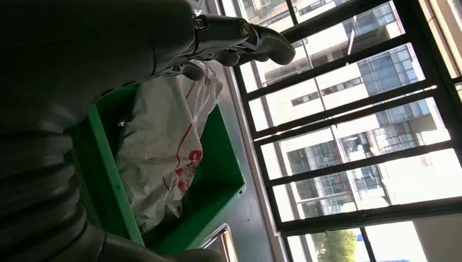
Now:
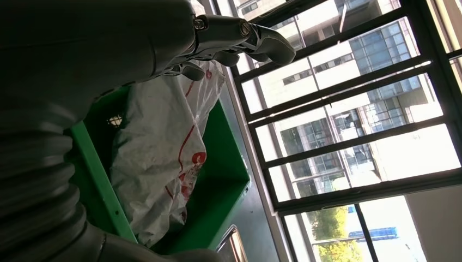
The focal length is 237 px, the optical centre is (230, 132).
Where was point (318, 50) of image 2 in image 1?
[326, 71]
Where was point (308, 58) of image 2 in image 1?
[315, 78]
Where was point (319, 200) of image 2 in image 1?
[323, 222]
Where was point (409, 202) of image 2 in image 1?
[419, 230]
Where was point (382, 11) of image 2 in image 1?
[391, 37]
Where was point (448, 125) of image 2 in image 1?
[456, 150]
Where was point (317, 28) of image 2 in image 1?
[327, 51]
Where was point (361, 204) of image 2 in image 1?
[367, 228]
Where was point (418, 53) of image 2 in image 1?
[423, 77]
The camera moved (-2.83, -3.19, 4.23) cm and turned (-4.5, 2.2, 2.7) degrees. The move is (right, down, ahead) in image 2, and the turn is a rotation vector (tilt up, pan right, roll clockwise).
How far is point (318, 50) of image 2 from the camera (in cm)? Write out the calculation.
Same point in image 1: (326, 71)
Lens distortion: small
Without the rotation = (326, 71) rotated by (4.5, -2.2, -2.7) degrees = (314, 47)
Shift in x = 314 - 318 = -4 px, too small to triangulate
Depth by eye ~ 266.4 cm
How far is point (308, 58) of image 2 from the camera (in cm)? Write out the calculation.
Same point in image 1: (315, 78)
Lens distortion: small
Without the rotation = (315, 78) rotated by (4.5, -2.2, -2.7) degrees = (304, 55)
Shift in x = 304 - 308 = -4 px, too small to triangulate
Depth by eye ~ 271.9 cm
